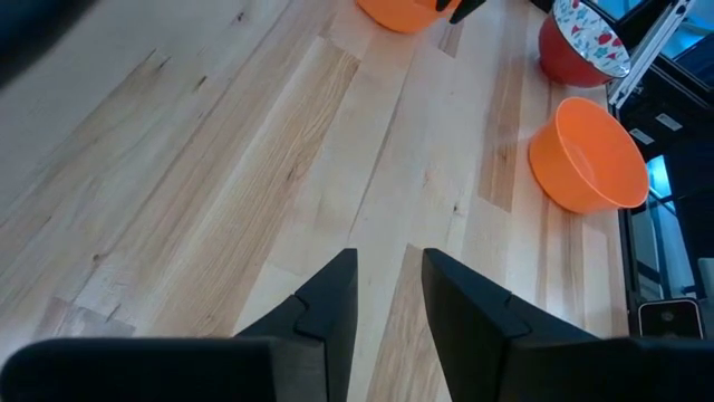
Comparing point (471, 56) and point (314, 333), the more distant object is point (471, 56).
From the camera's viewpoint, the closer of point (470, 270) and point (129, 44) is point (470, 270).
Point (103, 29) has a depth from the camera of 0.24 m.
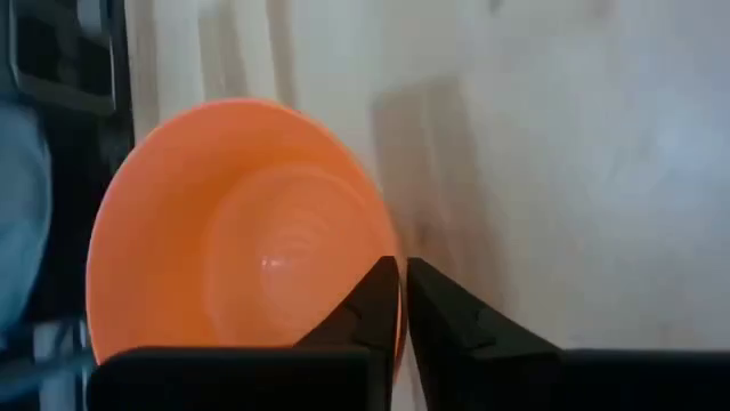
Comparing point (373, 56) and point (618, 246), the more distant object is point (373, 56).
From the camera's viewpoint, the closer of point (638, 184) and point (446, 138) is point (638, 184).
Point (700, 123) has a depth from the camera of 0.11 m.
